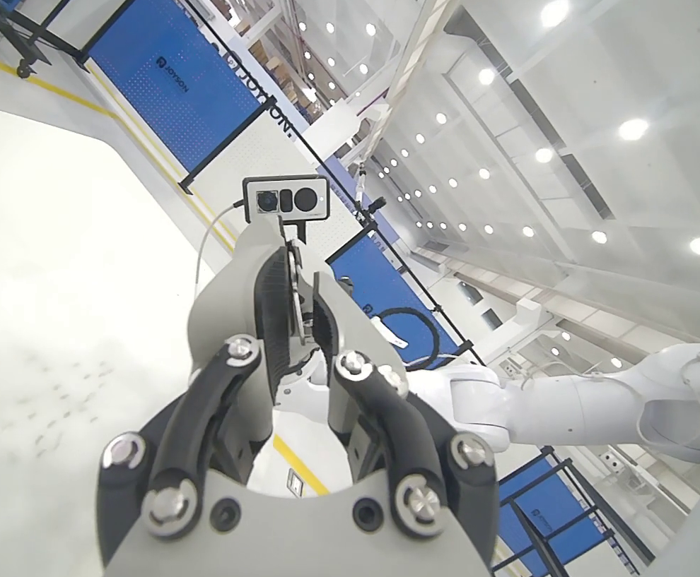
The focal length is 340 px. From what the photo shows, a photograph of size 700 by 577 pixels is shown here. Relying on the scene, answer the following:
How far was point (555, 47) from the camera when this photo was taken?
3796 mm

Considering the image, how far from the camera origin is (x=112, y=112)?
252.1cm

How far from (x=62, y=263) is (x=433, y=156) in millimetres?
6963

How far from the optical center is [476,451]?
3.02 inches

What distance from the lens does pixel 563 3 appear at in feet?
11.191

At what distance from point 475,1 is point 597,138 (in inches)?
86.62

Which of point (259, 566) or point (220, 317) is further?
point (220, 317)

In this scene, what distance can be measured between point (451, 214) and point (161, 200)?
597.3 centimetres

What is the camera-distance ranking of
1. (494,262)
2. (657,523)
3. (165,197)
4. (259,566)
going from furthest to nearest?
(494,262) → (657,523) → (165,197) → (259,566)

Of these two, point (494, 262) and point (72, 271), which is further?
point (494, 262)

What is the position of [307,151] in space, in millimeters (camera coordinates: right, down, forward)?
(-375, -1217, 2949)

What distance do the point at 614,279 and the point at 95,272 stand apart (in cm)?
662.5

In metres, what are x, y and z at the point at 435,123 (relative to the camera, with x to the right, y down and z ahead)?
(1.472, -2.849, 5.964)

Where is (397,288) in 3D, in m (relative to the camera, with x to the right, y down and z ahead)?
(0.377, -0.001, 2.823)

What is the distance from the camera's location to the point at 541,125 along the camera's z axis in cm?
473.5

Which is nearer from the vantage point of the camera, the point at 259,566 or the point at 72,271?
the point at 259,566

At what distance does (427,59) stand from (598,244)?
12.425 ft

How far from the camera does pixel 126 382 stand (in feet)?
1.010

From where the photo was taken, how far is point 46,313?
0.879ft

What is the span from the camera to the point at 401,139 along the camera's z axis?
262.56 inches

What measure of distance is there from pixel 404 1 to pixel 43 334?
18.333 ft

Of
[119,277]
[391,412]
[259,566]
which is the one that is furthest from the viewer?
[119,277]

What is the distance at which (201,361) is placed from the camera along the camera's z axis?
0.092m
